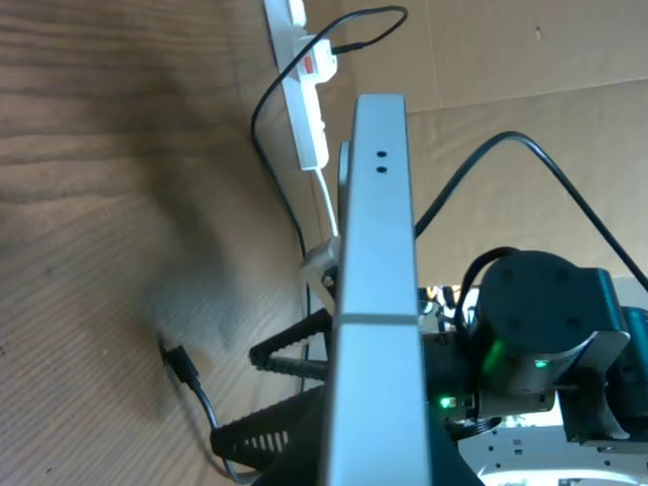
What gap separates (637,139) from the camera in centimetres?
80.1

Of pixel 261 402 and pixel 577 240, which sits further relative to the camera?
pixel 577 240

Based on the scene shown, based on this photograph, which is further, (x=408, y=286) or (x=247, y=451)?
(x=247, y=451)

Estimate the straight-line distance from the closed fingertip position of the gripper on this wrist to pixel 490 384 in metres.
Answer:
0.170

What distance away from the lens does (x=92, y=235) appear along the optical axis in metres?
0.238

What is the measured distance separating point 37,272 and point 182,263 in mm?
107

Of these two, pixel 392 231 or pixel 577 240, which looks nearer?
pixel 392 231

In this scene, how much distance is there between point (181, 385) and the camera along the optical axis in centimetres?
29.6

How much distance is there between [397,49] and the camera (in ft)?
2.850

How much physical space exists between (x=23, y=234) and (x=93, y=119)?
7.6 cm

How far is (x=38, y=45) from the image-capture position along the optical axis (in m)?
0.219

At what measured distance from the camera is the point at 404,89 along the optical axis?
2.939 feet

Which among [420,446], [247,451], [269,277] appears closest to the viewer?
[420,446]

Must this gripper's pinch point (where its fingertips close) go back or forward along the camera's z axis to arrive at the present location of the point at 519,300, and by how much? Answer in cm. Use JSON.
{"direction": "forward", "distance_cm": 10.9}

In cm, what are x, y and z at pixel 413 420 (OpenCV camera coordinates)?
(1.4, 2.7, 6.5)

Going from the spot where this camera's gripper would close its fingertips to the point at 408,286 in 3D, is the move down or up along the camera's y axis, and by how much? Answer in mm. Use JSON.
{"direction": "up", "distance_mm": 26}

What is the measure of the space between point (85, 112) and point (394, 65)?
75.4 centimetres

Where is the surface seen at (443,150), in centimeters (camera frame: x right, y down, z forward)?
(25.7, -19.8, 92.1)

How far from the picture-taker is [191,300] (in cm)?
31.4

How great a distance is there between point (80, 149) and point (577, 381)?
290 mm

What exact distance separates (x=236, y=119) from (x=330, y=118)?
13.07 inches

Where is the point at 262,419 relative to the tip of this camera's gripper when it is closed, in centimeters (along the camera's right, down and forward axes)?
(-4.2, 6.3, 15.1)

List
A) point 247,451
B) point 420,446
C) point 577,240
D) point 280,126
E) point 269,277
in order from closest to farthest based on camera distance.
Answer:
point 420,446 < point 247,451 < point 269,277 < point 280,126 < point 577,240

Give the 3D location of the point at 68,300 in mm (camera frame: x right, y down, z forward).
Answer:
(-121, 27, 221)

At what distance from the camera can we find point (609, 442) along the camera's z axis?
236 mm

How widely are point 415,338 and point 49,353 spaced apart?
0.643 feet

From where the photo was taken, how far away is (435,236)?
1004mm
